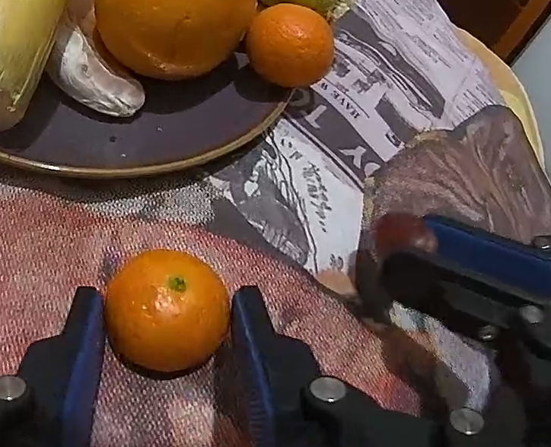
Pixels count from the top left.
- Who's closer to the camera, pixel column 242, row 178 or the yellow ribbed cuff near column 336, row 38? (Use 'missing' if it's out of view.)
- missing
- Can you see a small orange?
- Yes
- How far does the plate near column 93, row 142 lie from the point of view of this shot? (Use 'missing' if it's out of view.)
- About 15.4 cm
